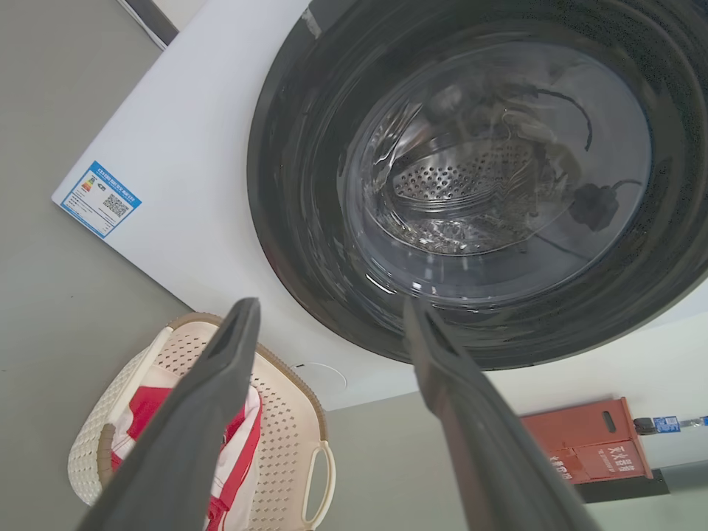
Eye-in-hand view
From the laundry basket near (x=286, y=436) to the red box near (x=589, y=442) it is one thousand three hundred twenty millimetres.
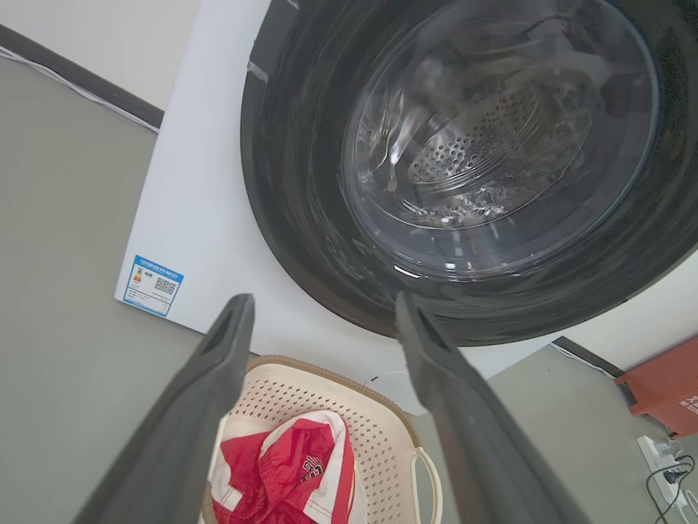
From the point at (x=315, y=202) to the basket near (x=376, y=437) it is three hundred sixty-nine millimetres.
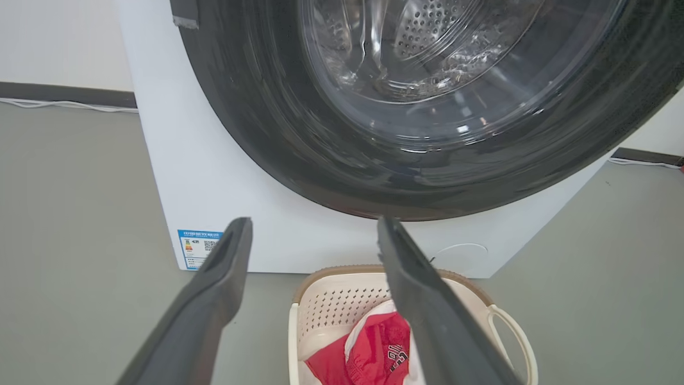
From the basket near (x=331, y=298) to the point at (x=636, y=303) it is six hundred eighty-eight millimetres.
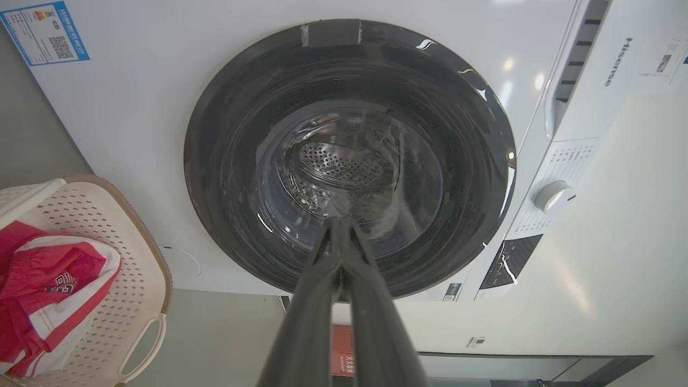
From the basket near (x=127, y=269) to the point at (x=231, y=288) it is two hundred thirty-three millimetres.
